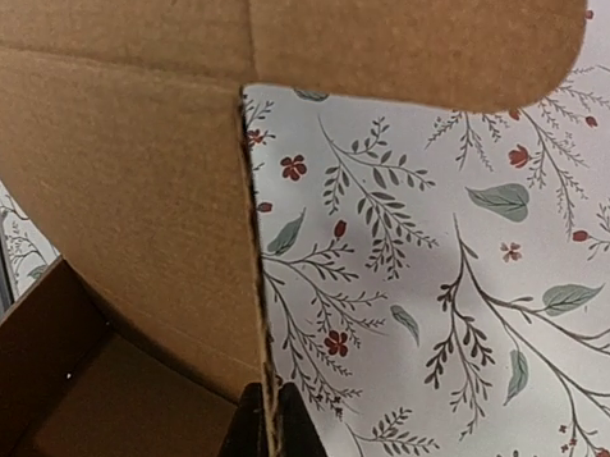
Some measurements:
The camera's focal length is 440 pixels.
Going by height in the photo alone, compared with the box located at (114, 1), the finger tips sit lower.
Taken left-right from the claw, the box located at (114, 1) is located 2.4 cm to the left.
